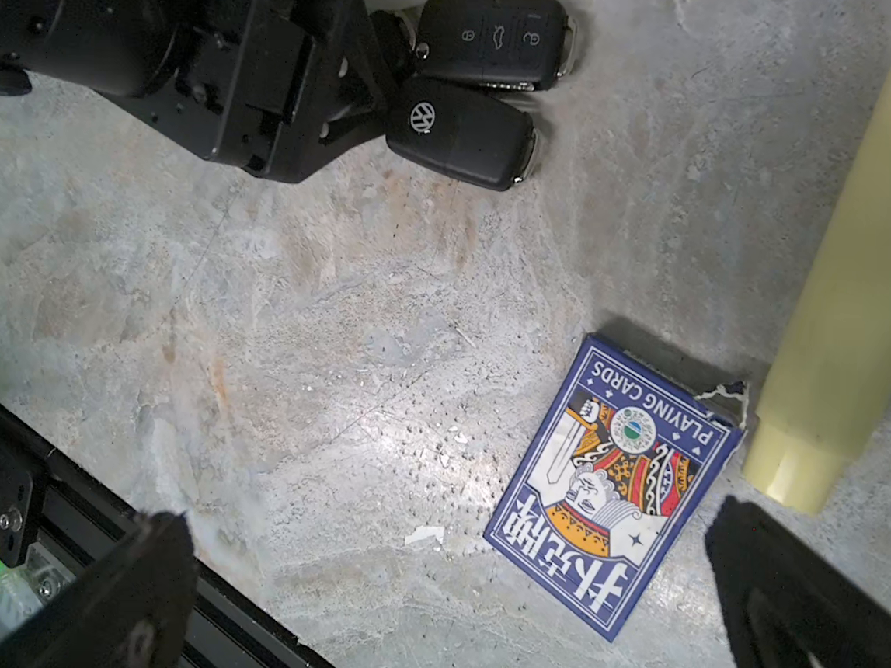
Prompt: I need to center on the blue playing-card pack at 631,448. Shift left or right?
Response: Right.

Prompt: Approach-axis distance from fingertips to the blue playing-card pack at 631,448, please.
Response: Roughly 87 mm.

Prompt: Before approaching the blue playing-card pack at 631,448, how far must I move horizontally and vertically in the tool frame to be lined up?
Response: 65 mm to the right, then 38 mm down.

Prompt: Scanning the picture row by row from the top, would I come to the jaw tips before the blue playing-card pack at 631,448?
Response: No.

